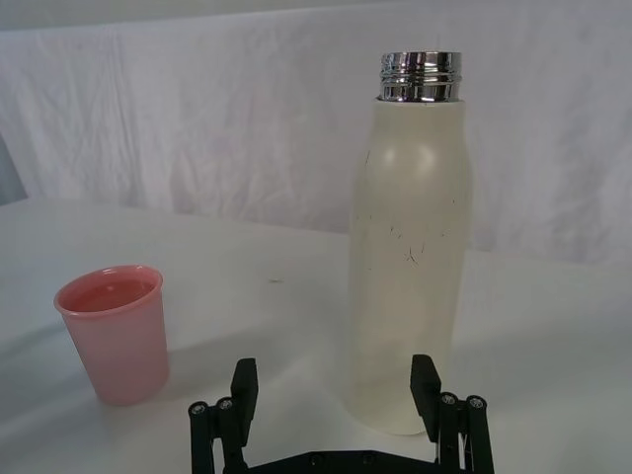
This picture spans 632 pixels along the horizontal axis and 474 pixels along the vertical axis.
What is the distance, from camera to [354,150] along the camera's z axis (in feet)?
1.903

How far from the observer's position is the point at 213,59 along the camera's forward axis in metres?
0.608

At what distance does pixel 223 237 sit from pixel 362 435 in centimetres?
38.7

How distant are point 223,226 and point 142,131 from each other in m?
0.261

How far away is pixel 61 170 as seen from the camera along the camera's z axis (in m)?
0.803

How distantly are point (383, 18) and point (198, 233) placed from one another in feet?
1.296

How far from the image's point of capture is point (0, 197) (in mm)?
854

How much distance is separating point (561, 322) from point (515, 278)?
0.283 ft

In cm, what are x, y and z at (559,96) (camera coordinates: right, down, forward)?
(29.4, -18.0, 47.2)

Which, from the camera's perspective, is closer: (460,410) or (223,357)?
(460,410)

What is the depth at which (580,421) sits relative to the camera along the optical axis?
10.09 inches

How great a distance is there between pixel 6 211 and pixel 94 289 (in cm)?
60.1

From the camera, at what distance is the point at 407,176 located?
18.7 cm

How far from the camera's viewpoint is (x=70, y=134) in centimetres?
76.0

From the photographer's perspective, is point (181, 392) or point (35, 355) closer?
point (181, 392)

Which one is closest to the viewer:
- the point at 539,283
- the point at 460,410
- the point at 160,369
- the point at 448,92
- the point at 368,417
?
the point at 460,410

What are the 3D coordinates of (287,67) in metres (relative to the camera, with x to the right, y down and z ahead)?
(-0.046, -0.259, 0.571)

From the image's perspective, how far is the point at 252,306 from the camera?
1.298 feet

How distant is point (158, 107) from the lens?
0.672 metres

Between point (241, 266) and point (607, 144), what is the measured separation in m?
0.476

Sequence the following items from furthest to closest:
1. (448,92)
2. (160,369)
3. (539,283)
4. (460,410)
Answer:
(539,283) > (160,369) > (448,92) > (460,410)

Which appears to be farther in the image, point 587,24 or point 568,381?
point 587,24

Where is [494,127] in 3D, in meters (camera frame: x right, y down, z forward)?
(0.230, -0.152, 0.508)
